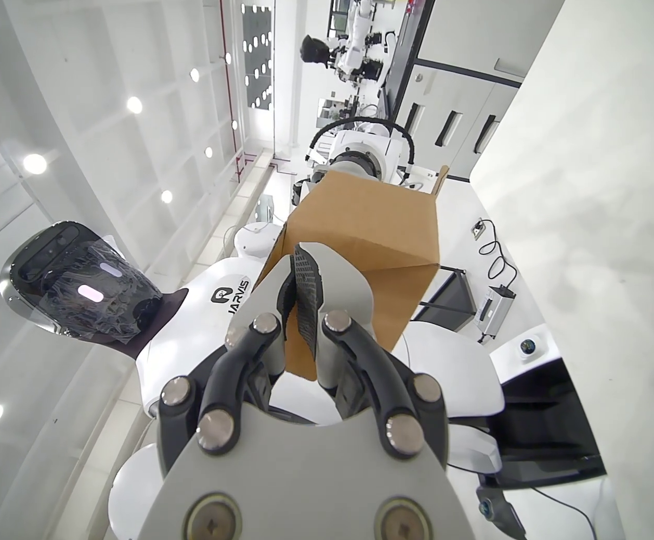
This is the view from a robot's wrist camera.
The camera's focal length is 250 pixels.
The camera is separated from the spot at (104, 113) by 325cm.
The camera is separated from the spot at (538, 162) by 47cm.
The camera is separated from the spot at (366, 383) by 7cm.
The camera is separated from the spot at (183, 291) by 44cm.
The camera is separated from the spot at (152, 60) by 362cm.
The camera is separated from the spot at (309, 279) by 11cm.
